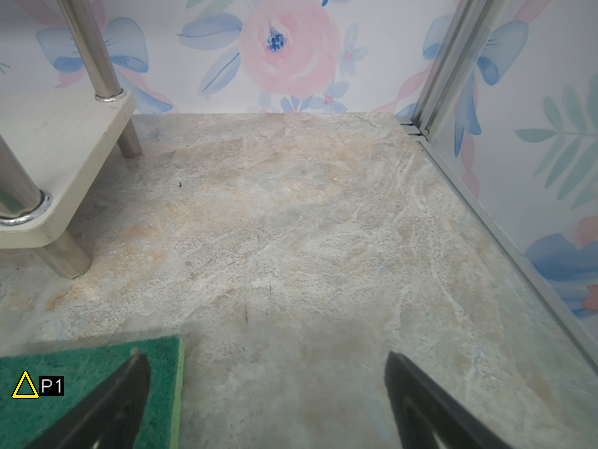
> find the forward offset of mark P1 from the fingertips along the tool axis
Measured along the approach axis, the fingertips are short of mark P1 by 3.0 centimetres.
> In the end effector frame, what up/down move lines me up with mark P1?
Viewed through the wrist-mounted camera, mark P1 is displaced vertically from the gripper's boresight by 5.4 centimetres down.
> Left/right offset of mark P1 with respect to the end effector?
The left/right displacement of mark P1 relative to the tool tip is 13.8 centimetres to the left.
